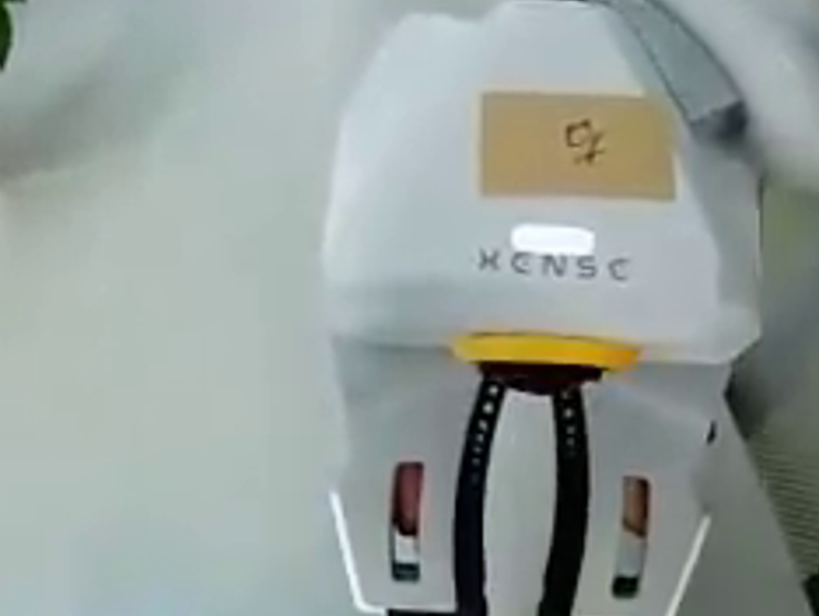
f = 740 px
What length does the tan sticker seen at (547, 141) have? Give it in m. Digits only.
0.026
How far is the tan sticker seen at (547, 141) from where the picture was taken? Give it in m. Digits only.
0.094
